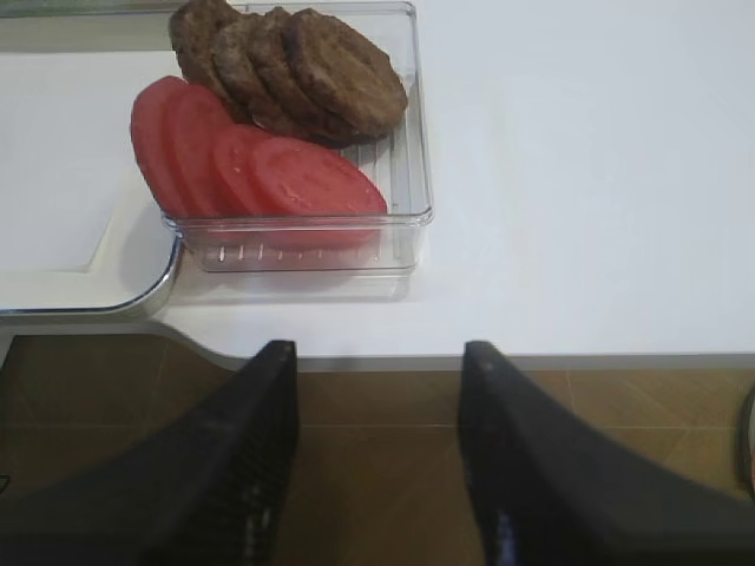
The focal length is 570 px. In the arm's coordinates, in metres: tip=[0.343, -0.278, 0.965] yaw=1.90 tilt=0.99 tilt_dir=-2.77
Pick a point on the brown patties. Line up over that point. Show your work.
Brown patties: at (296, 66)
Going straight down, the gripper lands at: (399, 527)
Offset right in the picture ≈ -0.051 m
Offset up in the picture ≈ 0.232 m
Picture right, in the arm's axes = (cos(yaw), sin(yaw)) = (cos(1.90), sin(1.90)) = (-0.323, 0.946)
Picture up, in the arm's axes = (-sin(yaw), cos(yaw)) = (-0.946, -0.323)
Move = offset right × picture right + offset up × picture up = -0.051 × (-0.323, 0.946) + 0.232 × (-0.946, -0.323) = (-0.203, -0.123) m
Target = tip + move = (0.343, -0.278) + (-0.203, -0.123) = (0.140, -0.401) m
Distance to move = √((-0.203)² + (-0.123)²) = 0.237 m
Lined up before the move (within 0.02 m)? 0.237 ≥ 0.02, so no
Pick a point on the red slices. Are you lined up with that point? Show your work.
Red slices: at (255, 160)
Going straight down, the gripper lands at: (399, 527)
Offset right in the picture ≈ -0.070 m
Offset up in the picture ≈ 0.167 m
Picture right, in the arm's axes = (cos(yaw), sin(yaw)) = (cos(1.90), sin(1.90)) = (-0.323, 0.946)
Picture up, in the arm's axes = (-sin(yaw), cos(yaw)) = (-0.946, -0.323)
Move = offset right × picture right + offset up × picture up = -0.070 × (-0.323, 0.946) + 0.167 × (-0.946, -0.323) = (-0.135, -0.120) m
Target = tip + move = (0.343, -0.278) + (-0.135, -0.120) = (0.208, -0.398) m
Distance to move = √((-0.135)² + (-0.120)²) = 0.181 m
Lined up (within 0.02 m)? 0.181 ≥ 0.02, so no
